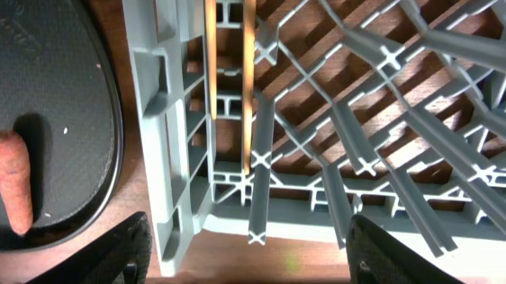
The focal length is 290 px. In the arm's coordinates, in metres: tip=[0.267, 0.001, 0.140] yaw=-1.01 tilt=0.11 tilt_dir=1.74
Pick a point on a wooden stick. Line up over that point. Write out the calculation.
Wooden stick: at (249, 4)
Where the gripper would land: (257, 138)
Error right in the picture: about -0.010 m
Error up in the picture: about 0.068 m
Picture right, in the arm's axes = (cos(yaw), sin(yaw)) = (cos(-1.01), sin(-1.01)) = (0.532, -0.847)
Picture up, in the arm's axes = (-sin(yaw), cos(yaw)) = (0.847, 0.532)
Move = error right * picture right + error up * picture up = -0.010 * (0.532, -0.847) + 0.068 * (0.847, 0.532) = (0.052, 0.045) m
New position = tip + move = (0.267, 0.001) + (0.052, 0.045) = (0.319, 0.046) m
Length of the move = sqrt(0.052^2 + 0.045^2) = 0.069 m
Lined up to begin with (within 0.02 m)? 0.069 >= 0.02, so no
